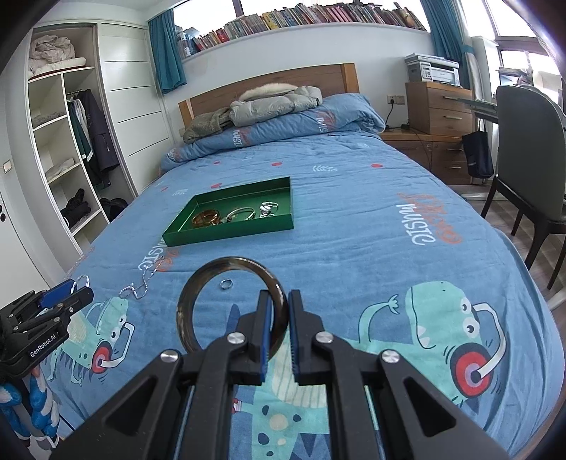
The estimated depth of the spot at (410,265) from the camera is 28.0 centimeters.
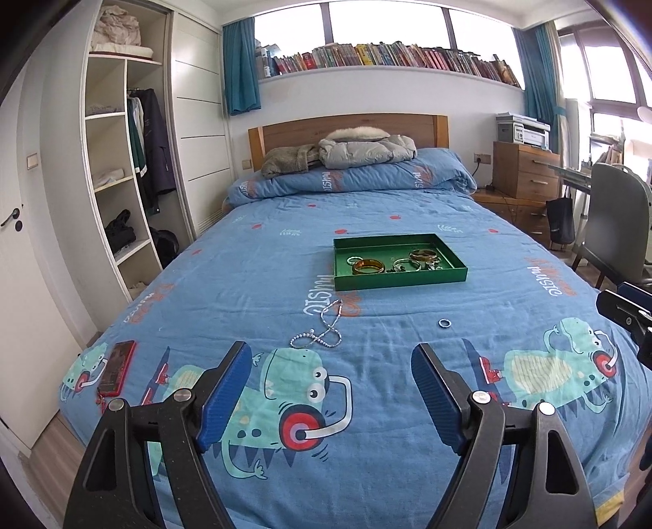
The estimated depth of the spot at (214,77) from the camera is 136.9 centimeters.
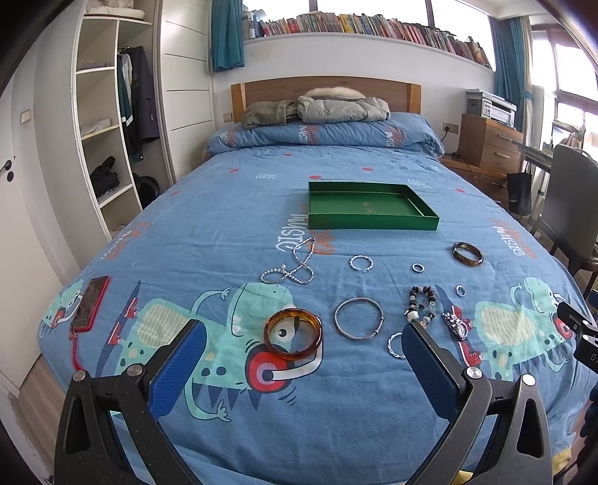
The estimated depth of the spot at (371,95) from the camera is 144.9 centimeters.
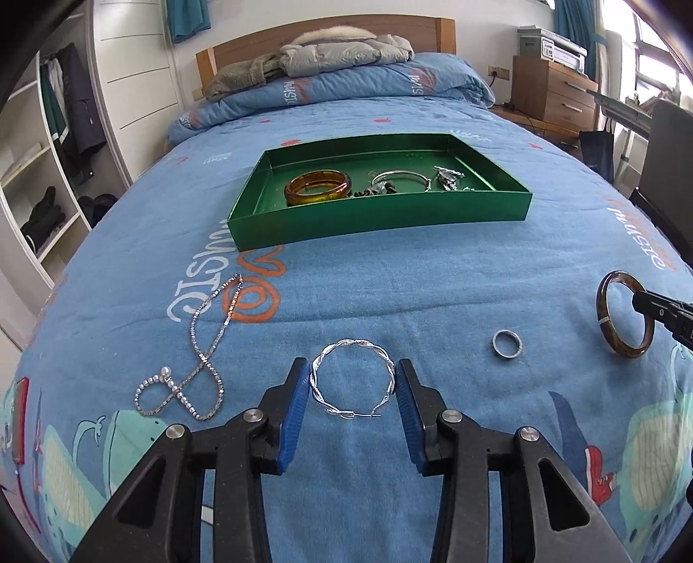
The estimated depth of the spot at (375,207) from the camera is 21.6 centimeters.
